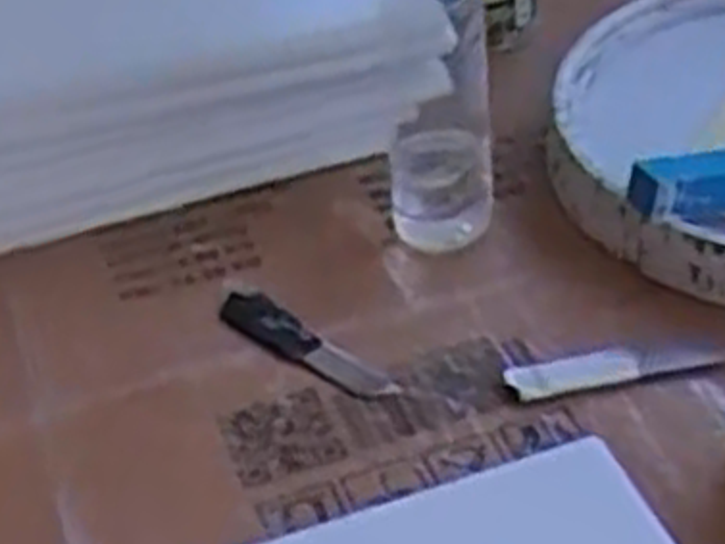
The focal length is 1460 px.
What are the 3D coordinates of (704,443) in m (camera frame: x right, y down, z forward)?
(0.157, 0.078, 0.666)

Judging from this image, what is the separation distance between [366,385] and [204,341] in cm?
9.2

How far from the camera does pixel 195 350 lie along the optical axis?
74.1cm

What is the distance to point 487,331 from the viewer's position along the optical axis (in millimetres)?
727

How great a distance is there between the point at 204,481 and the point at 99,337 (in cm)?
12.1

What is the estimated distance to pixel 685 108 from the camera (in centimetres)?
81.8

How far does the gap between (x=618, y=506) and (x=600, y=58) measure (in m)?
0.336

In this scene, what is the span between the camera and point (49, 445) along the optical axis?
2.244 feet

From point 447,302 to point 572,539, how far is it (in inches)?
6.88

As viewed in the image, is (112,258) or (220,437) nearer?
(220,437)

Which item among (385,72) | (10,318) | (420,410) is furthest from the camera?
(385,72)

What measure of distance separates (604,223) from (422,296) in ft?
0.338

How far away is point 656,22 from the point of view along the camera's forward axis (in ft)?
2.883

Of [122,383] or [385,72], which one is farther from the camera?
[385,72]

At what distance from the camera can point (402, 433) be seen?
2.239 feet

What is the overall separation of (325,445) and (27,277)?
200mm

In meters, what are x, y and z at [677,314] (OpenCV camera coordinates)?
(0.162, 0.022, 0.743)

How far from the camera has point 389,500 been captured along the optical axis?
637mm

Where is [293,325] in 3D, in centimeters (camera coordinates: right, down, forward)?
(-3.4, 2.7, 73.7)

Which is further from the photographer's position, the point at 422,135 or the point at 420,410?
the point at 422,135

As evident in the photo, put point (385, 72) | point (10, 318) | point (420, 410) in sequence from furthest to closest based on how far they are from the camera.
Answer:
point (385, 72) > point (10, 318) > point (420, 410)

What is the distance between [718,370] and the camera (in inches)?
27.04

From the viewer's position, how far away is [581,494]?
618 mm
